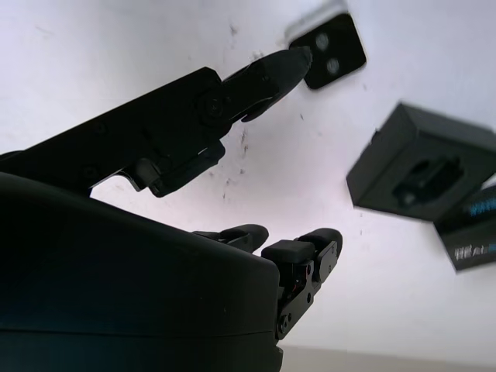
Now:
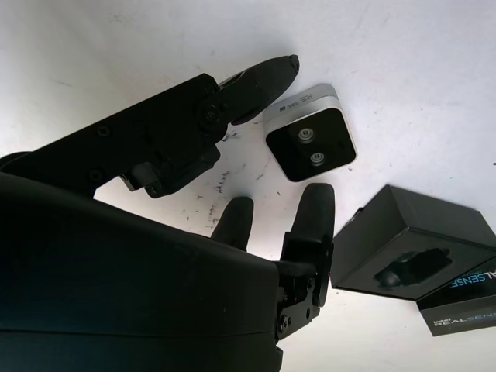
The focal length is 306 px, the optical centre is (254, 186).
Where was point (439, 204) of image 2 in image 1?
[450, 120]
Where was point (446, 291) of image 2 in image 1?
[464, 218]
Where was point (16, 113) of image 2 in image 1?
[86, 47]
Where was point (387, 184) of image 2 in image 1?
[400, 103]
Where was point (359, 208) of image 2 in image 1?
[376, 132]
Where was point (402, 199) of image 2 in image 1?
[413, 113]
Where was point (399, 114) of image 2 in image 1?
[405, 27]
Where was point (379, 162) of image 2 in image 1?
[390, 79]
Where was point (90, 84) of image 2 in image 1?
[144, 14]
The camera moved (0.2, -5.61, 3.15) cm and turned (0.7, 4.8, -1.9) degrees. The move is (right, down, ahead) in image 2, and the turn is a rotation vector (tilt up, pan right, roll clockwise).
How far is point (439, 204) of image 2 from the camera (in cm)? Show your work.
Same point in image 1: (450, 120)
Lens distortion: small
With the camera's turn undone = (450, 120) rotated by (-0.7, -4.8, 1.9) degrees = (417, 133)
Parallax in y = 133 - 204 = -71 px
Pixels from centre = 133 - 186 = -53 px
Depth = (focal length * move down - pixels from centre * move ahead) / parallax = (306 * (-5.61) - (-53) * 3.15) / (-71) = (-1716.66 - (-166.95)) / (-71) = -1549.71 / (-71) = 21.8 cm
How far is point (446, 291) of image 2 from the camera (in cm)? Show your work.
Same point in image 1: (464, 218)
Lens distortion: small
With the camera's turn undone = (464, 218) rotated by (-0.7, -4.8, 1.9) degrees = (427, 226)
Parallax in y = 226 - 291 = -65 px
Pixels from centre = 226 - 186 = 40 px
Depth = (focal length * move down - pixels from centre * move ahead) / parallax = (306 * (-5.61) - 40 * 3.15) / (-65) = (-1716.66 - 126) / (-65) = -1842.66 / (-65) = 28.3 cm
